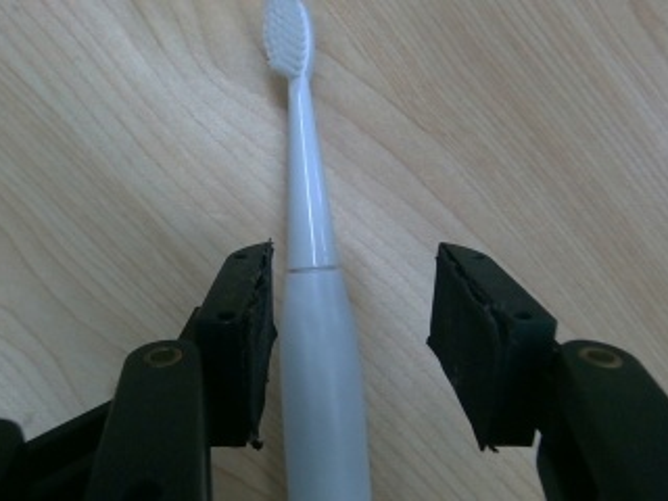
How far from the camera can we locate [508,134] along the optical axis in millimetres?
159

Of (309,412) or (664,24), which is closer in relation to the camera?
(309,412)

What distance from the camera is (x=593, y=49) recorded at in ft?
0.54

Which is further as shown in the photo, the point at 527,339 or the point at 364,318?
the point at 364,318

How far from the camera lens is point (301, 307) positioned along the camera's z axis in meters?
0.13

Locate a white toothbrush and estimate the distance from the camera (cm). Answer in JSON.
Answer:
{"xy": [312, 259], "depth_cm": 13.0}

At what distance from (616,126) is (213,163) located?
0.14m

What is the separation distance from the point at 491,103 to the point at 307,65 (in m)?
0.07

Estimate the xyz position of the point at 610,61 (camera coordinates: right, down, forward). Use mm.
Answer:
(99, -68, 166)

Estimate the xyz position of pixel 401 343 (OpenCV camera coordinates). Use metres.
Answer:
(0.022, 0.031, 0.153)

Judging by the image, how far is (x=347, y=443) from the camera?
0.418 ft

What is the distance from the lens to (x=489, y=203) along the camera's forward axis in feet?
0.52

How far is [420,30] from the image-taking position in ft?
0.51

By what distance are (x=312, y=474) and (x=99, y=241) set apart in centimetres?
9.5

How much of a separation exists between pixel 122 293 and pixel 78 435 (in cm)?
8.5

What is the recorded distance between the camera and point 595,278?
16.4 centimetres

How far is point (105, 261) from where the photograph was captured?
13.9cm

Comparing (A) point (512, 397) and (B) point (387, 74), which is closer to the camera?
(A) point (512, 397)
